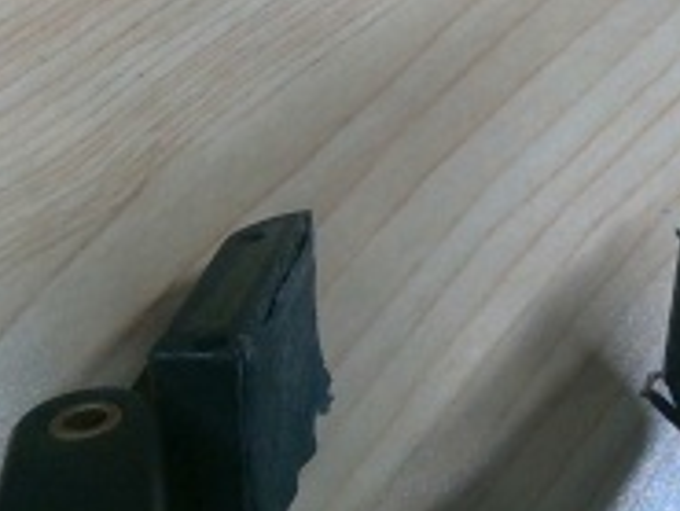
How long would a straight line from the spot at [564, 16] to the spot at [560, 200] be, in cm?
Somewhere around 3.5cm.
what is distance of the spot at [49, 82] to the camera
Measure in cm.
About 12.4cm.
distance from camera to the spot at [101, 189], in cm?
Somewhere near 11.7cm.
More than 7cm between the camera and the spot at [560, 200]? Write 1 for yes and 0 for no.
1
